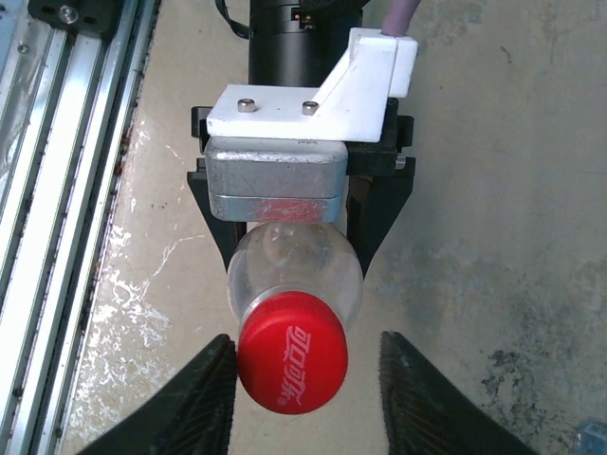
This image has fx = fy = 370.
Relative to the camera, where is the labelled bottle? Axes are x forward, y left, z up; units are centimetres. 10.7, 0.5, -1.7
